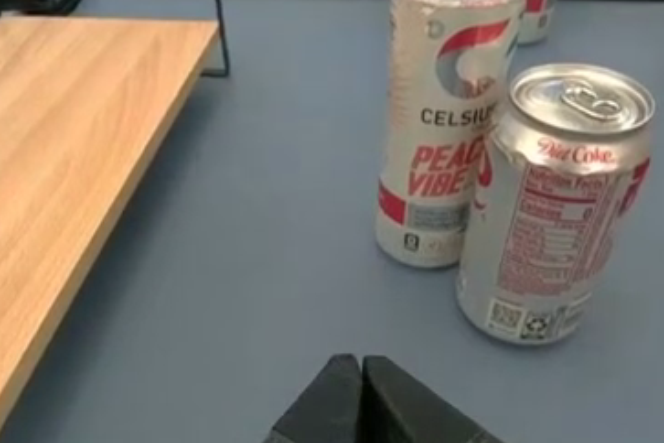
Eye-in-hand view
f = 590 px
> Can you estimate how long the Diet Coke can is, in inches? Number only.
5.1
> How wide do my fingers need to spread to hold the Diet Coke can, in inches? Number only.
2.3
